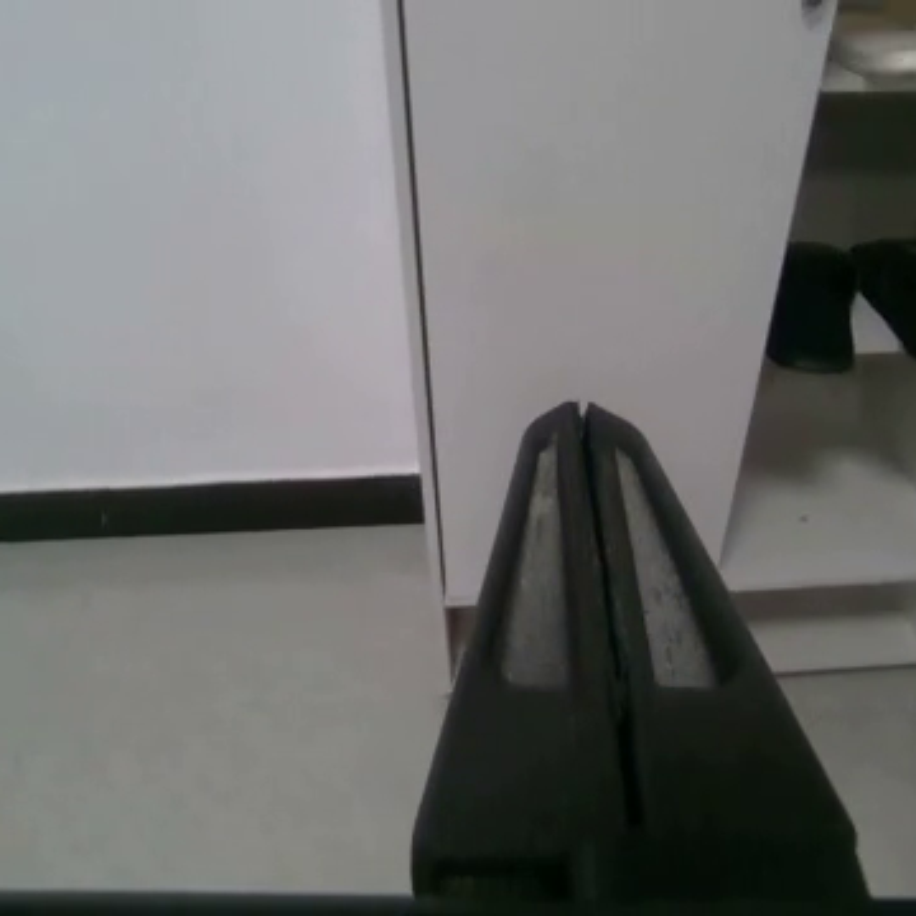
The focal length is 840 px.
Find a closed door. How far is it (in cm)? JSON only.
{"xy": [591, 230], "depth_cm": 54.7}
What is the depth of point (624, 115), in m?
0.505
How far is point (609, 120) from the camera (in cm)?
50.5
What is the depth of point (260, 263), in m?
0.839
